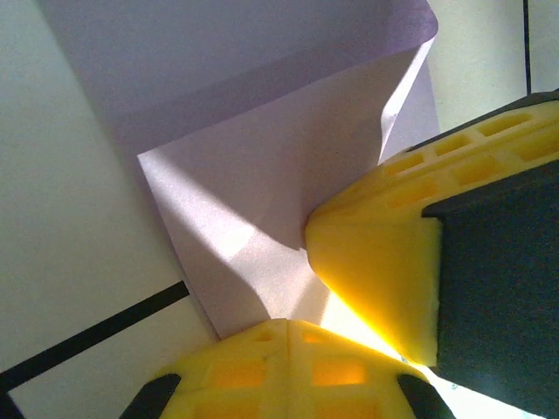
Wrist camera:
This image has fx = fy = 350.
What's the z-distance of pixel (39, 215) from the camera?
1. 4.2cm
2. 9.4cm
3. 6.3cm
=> 3
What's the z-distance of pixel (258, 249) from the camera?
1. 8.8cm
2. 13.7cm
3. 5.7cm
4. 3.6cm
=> 1
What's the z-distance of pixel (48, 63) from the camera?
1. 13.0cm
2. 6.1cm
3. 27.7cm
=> 2
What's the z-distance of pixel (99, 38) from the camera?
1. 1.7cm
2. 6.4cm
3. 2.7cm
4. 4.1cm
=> 2
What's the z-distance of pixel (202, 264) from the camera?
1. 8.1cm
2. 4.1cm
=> 1
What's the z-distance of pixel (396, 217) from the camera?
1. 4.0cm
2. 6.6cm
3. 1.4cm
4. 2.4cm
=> 2
